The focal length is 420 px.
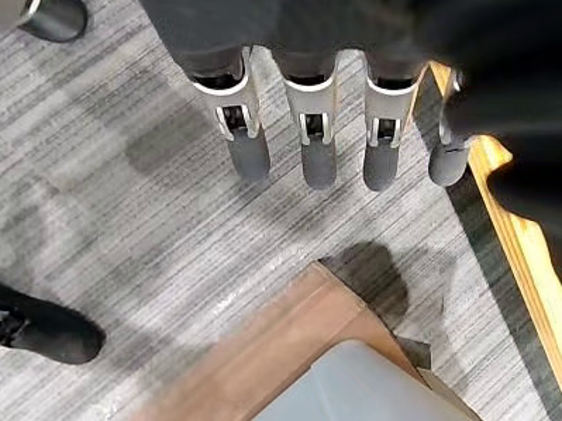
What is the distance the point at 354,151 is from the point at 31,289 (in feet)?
1.53

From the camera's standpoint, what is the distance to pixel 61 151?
559 mm

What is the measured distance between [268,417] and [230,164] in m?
0.33

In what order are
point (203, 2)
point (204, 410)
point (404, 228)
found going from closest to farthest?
point (203, 2), point (204, 410), point (404, 228)

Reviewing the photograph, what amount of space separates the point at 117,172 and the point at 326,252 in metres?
0.31

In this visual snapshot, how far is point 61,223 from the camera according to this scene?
1.868 ft

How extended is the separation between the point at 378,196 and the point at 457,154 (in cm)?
53.2

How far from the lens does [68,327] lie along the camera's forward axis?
570mm

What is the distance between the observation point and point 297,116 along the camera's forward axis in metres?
0.15

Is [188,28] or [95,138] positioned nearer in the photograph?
[188,28]

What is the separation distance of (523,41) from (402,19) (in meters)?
0.02

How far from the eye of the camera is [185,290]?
62.1 centimetres

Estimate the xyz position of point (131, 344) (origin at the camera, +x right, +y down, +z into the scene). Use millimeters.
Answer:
(-205, 188, 614)

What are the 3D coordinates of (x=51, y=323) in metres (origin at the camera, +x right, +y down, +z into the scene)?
(-0.280, 0.142, 0.562)

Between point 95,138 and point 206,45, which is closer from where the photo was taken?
point 206,45

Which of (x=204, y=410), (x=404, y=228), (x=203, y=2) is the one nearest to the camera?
(x=203, y=2)

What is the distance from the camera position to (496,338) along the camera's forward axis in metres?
0.86

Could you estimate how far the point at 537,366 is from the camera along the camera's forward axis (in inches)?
36.33

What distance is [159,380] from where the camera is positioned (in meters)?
0.63

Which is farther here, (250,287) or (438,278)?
(438,278)

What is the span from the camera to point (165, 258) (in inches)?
23.83

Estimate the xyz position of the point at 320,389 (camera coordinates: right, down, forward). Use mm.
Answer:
(47, 212, 483)

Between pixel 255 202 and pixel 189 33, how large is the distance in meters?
0.54
